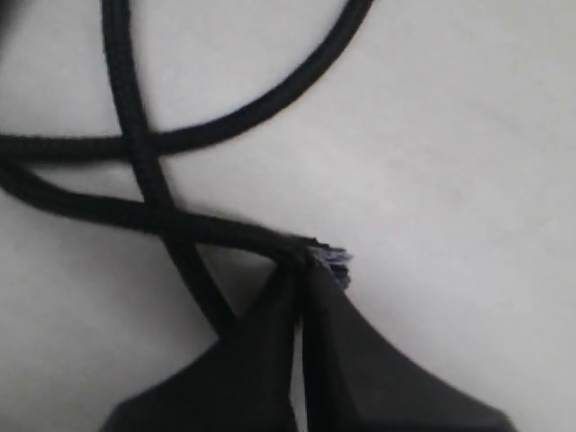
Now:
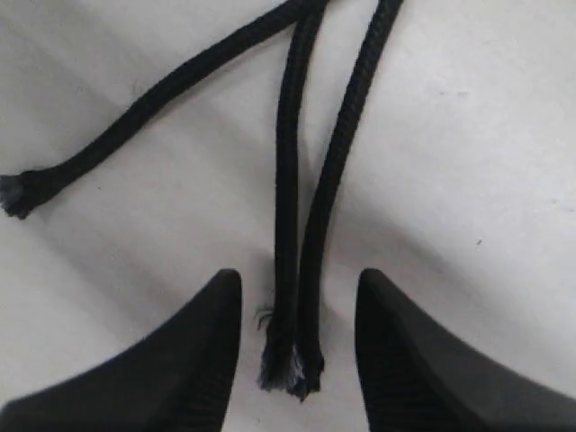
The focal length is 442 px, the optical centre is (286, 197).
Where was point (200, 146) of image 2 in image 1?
out of view
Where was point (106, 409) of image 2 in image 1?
on the gripper
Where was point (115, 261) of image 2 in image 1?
out of view
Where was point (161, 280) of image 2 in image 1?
out of view
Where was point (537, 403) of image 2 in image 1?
on the gripper
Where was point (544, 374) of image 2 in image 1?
out of view
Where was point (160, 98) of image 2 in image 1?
out of view
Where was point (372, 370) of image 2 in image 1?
on the gripper
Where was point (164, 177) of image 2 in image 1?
out of view
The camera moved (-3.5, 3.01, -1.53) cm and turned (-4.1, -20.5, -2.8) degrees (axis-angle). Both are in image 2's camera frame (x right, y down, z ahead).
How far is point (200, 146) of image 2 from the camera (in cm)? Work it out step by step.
Match in image 1: out of view, so can't triangulate
Depth by eye ≈ 15.7 cm
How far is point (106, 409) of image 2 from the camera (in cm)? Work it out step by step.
Match in image 1: it moves with the camera, so can't triangulate
Depth by eye ≈ 5.4 cm
